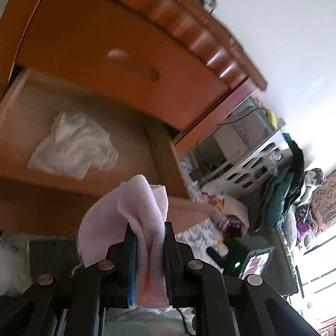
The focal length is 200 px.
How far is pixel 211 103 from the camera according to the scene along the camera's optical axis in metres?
0.388

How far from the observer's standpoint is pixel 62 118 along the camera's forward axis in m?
0.301

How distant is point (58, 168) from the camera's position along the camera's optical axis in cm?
26.4

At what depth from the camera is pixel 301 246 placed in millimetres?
1853

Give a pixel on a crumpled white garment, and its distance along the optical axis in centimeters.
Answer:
(73,146), 30.0 centimeters

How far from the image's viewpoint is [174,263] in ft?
0.247

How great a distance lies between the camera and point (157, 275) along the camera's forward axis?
9.3 cm

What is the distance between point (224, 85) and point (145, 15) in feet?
0.683

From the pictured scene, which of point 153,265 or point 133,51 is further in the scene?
point 133,51

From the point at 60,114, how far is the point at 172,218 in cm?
27.0

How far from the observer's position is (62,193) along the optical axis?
6.61 inches

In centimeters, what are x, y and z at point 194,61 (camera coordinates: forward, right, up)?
(30.0, 4.9, 18.3)

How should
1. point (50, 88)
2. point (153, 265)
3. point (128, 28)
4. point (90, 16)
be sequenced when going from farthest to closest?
point (50, 88)
point (128, 28)
point (90, 16)
point (153, 265)

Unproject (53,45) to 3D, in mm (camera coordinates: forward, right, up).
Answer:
(203, -158, 181)

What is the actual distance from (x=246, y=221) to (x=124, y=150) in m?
0.785

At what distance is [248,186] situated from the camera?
1070mm

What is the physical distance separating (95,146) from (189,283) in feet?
1.038

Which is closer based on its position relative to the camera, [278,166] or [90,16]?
[90,16]
